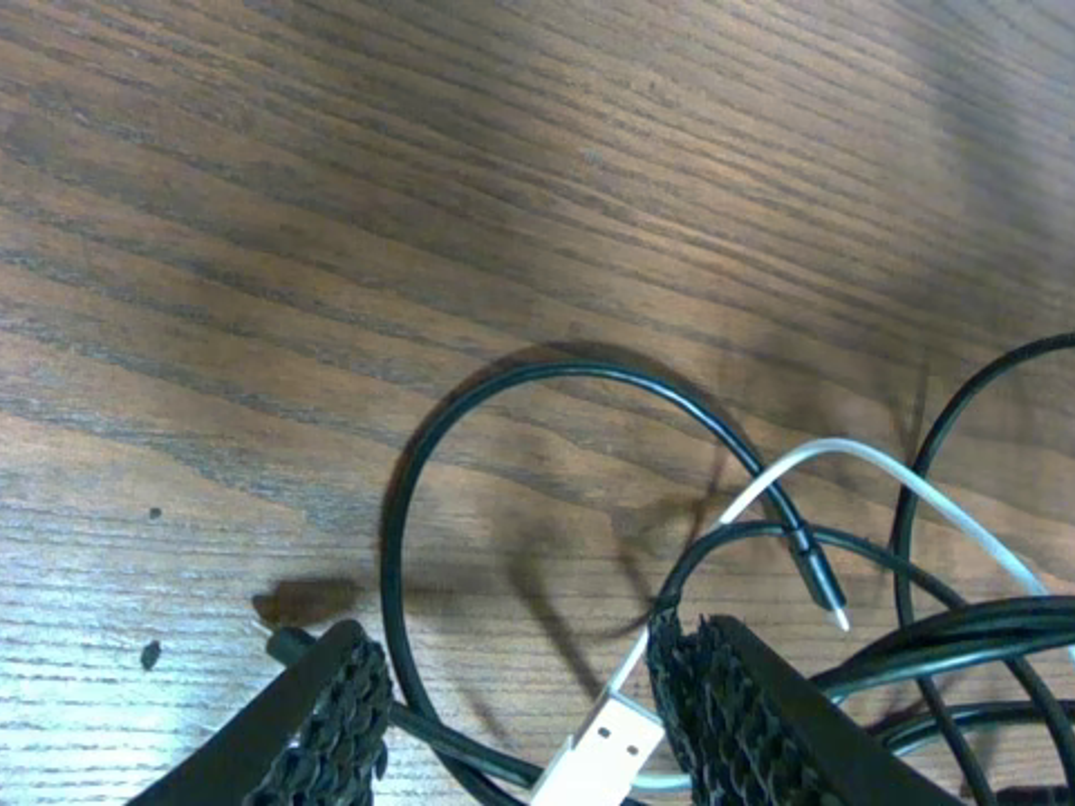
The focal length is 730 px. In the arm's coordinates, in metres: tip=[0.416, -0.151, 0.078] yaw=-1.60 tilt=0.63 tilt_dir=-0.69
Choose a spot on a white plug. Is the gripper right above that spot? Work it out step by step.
White plug: at (592, 771)
Where the gripper would land: (387, 556)
Gap right in the image ~ 0.026 m
Gap up in the image ~ -0.032 m
Image right, in the arm's axes = (cos(yaw), sin(yaw)) = (cos(-1.60), sin(-1.60)) = (-0.029, -1.000)
Image up, in the arm's axes = (-sin(yaw), cos(yaw)) = (1.000, -0.029)
Move = gap right * image right + gap up * image up = 0.026 * (-0.029, -1.000) + (-0.032) * (1.000, -0.029) = (-0.033, -0.025) m
Target = tip + move = (0.416, -0.151) + (-0.033, -0.025) = (0.383, -0.176) m
Distance to move = sqrt((-0.033)**2 + (-0.025)**2) = 0.041 m
Lined up (within 0.02 m)? 0.041 >= 0.02, so no
